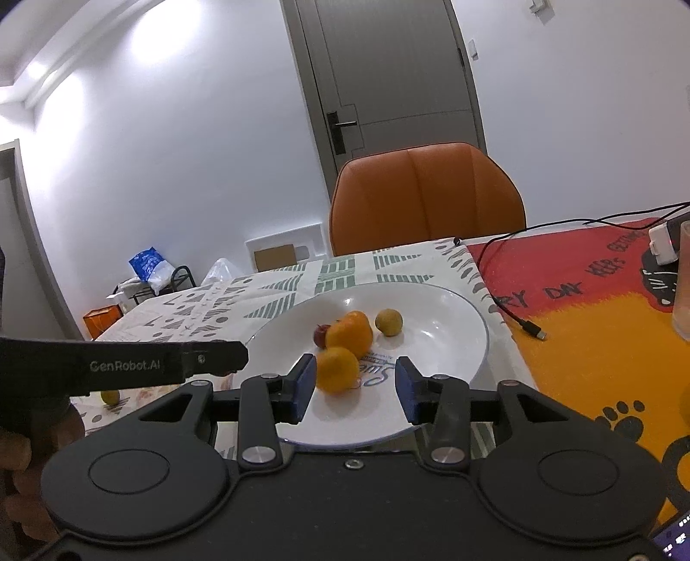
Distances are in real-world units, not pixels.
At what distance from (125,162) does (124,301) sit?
955 millimetres

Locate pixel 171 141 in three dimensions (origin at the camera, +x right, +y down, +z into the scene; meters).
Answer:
(-1.095, -0.860, 1.568)

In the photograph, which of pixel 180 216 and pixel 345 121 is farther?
pixel 180 216

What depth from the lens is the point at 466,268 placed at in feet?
1.219

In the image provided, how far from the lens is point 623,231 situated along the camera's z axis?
1.345ft

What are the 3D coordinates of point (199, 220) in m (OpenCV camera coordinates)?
(-0.940, -0.388, 1.770)

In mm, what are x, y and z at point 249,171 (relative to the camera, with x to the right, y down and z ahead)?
(-583, -626, 1648)

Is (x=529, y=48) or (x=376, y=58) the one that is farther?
(x=376, y=58)

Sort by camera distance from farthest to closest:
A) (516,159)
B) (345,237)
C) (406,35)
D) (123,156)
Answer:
(123,156) > (406,35) > (516,159) > (345,237)

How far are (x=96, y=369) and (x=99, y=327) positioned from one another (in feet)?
8.940

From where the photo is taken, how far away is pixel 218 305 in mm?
475

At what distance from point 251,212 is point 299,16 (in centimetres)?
117.6

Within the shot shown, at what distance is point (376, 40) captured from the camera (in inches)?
52.14

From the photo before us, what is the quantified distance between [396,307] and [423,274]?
120 mm

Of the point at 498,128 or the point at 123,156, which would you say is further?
the point at 123,156

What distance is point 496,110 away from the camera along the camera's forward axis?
4.082 feet

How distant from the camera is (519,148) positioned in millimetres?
1148

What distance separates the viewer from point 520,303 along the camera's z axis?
1.041ft

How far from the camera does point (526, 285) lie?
0.348 meters

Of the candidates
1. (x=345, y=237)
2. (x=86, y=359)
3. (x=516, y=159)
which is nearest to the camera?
(x=86, y=359)

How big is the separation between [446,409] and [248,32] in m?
1.984

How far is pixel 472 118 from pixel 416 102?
1.018ft

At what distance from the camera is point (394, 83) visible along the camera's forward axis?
142.5cm
